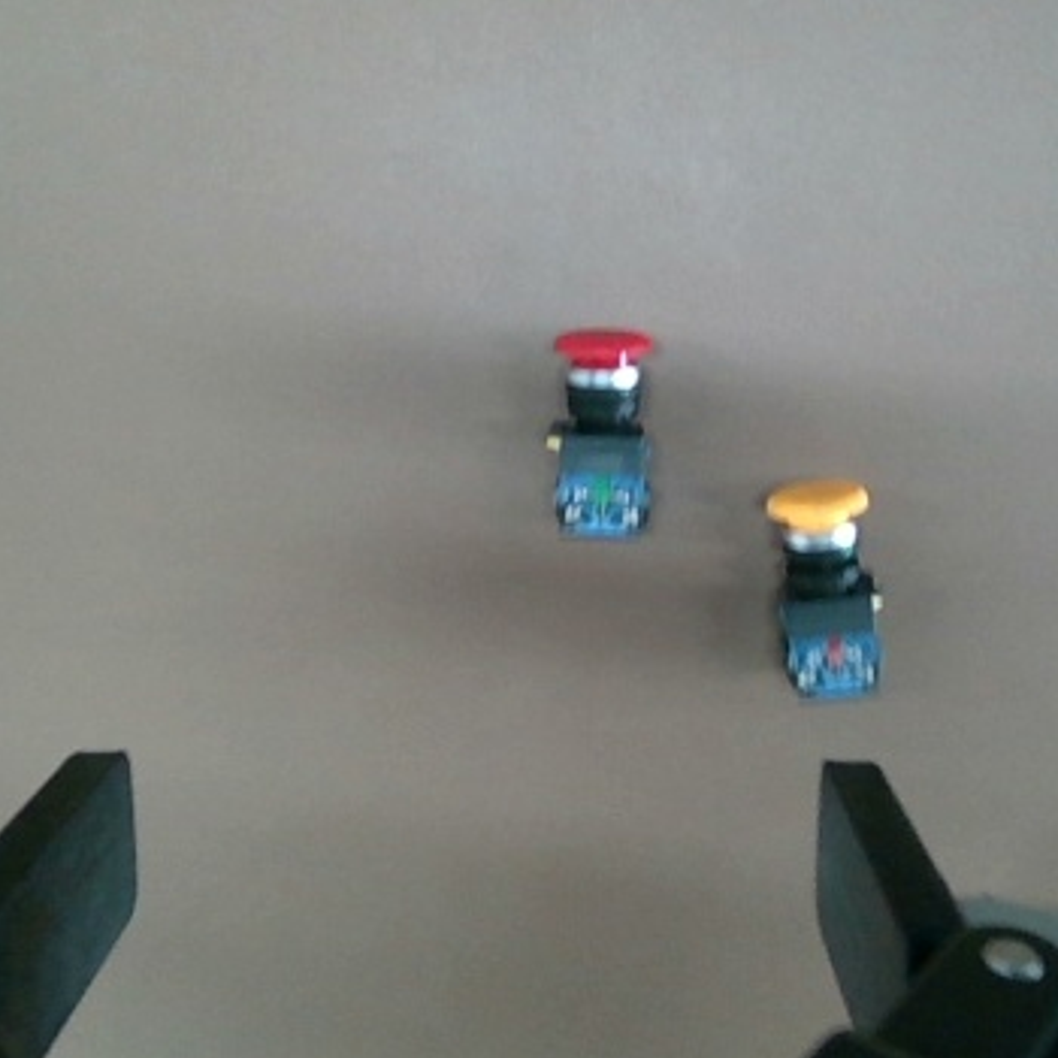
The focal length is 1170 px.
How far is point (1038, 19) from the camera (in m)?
0.444
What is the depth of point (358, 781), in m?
0.497
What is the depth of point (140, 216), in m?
0.475
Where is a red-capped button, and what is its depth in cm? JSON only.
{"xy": [587, 346], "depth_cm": 44.7}
